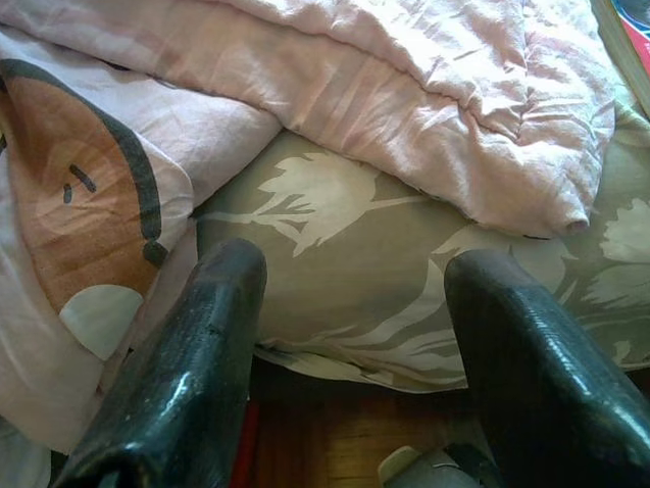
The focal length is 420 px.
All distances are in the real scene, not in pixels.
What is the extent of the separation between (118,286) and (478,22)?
0.246m

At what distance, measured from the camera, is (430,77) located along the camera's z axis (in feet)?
0.725

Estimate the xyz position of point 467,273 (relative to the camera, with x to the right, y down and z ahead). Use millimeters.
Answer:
(31, 6, 91)

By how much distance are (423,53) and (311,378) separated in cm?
27.5

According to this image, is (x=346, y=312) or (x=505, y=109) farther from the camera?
(x=346, y=312)

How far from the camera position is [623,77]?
23.4cm

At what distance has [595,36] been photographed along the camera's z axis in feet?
0.779

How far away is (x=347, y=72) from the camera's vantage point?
0.228 m

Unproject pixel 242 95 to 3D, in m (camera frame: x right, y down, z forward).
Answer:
(-0.047, -0.083, 0.230)

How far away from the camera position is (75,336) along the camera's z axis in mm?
191

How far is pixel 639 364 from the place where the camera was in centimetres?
34.3

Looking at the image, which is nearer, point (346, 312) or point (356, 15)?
point (356, 15)

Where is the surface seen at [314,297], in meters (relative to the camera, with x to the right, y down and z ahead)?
(-0.007, 0.033, 0.252)

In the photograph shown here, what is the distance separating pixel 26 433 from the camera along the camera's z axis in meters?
0.204

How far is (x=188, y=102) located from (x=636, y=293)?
0.284 m

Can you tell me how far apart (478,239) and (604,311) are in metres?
0.112

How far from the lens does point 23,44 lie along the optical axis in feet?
0.739

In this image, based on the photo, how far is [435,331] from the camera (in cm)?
27.4

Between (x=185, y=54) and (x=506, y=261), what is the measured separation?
21.7cm

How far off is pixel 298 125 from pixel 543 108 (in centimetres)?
13.1
